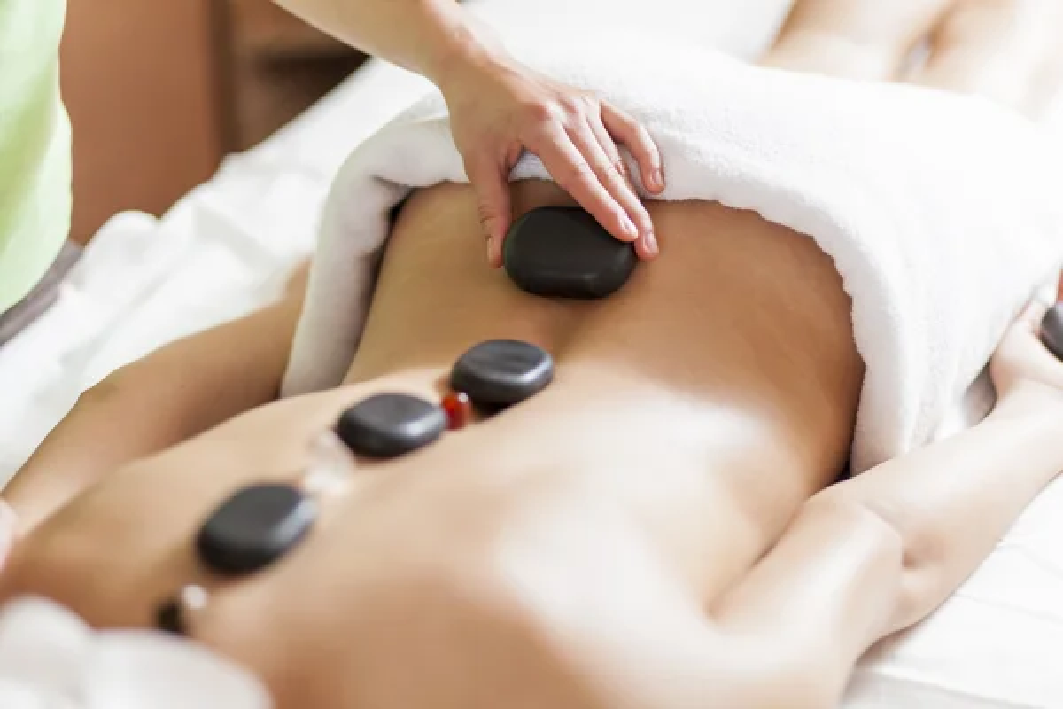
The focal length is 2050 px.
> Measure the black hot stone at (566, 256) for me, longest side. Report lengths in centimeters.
Roughly 8.0cm.
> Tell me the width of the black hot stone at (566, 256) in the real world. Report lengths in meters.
Roughly 0.056m.
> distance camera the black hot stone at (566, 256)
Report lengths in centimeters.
It's roughly 126.0cm from the lens.
